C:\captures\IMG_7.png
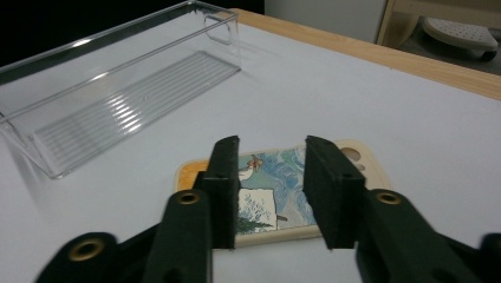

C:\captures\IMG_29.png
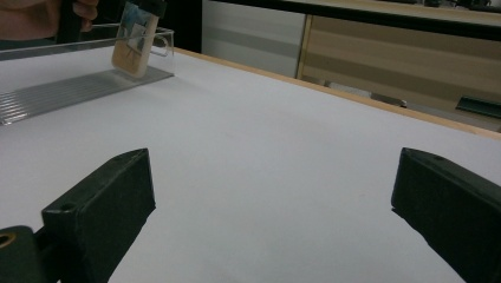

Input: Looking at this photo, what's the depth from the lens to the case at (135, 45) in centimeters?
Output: 37.6 centimeters
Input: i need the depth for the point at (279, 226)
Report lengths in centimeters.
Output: 18.9 centimeters
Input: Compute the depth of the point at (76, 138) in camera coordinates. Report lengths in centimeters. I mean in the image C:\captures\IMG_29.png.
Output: 26.6 centimeters
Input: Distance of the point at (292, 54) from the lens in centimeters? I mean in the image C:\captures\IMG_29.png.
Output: 148.5 centimeters
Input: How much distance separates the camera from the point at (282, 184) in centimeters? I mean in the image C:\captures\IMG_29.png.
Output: 22.9 centimeters
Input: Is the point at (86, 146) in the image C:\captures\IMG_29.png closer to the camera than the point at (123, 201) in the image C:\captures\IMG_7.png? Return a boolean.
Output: False
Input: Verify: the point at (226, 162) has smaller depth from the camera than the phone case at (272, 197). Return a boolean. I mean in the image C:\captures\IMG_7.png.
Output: True
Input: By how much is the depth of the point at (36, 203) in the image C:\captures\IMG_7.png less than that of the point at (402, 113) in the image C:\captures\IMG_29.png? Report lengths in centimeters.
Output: 16.4 centimeters
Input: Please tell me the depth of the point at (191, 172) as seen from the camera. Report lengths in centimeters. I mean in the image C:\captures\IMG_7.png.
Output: 21.6 centimeters
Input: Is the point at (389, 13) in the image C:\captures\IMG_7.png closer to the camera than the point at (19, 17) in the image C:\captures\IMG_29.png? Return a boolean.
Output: False
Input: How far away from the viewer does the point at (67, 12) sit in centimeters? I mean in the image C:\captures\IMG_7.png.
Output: 89.8 centimeters
